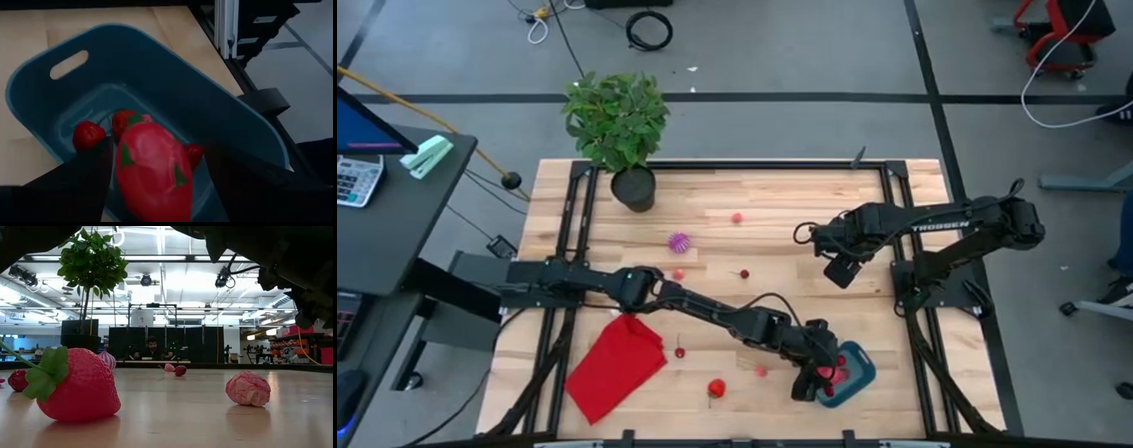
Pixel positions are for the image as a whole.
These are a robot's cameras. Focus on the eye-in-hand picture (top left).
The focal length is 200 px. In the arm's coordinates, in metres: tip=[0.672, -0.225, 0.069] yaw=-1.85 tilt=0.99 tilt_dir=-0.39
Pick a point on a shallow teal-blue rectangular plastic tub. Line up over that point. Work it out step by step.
Shallow teal-blue rectangular plastic tub: at (147, 80)
Spot straight below the gripper: (142, 180)
Gap right in the image ≈ -0.001 m
Gap up in the image ≈ 0.076 m
Image right, in the arm's axes = (cos(yaw), sin(yaw)) = (cos(-1.85), sin(-1.85)) = (-0.276, -0.961)
Image up, in the arm's axes = (-sin(yaw), cos(yaw)) = (0.961, -0.276)
Move = gap right × image right + gap up × image up = -0.001 × (-0.276, -0.961) + 0.076 × (0.961, -0.276) = (0.073, -0.020) m
Goal = tip + move = (0.672, -0.225) + (0.073, -0.020) = (0.745, -0.245) m
Length of the move = √(0.073² + (-0.020)²) = 0.076 m
Lined up before moving (within 0.02 m)? 0.076 ≥ 0.02, so no
